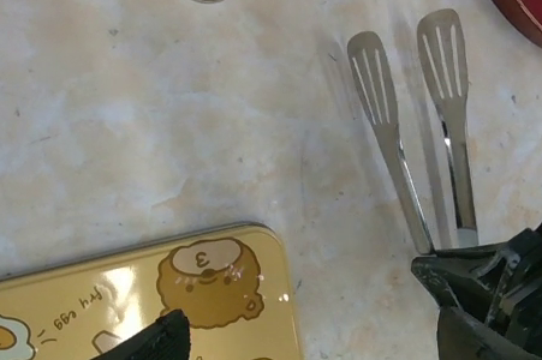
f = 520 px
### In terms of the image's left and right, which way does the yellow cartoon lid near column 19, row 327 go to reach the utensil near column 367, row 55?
right

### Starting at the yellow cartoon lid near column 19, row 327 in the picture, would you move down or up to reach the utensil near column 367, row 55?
up

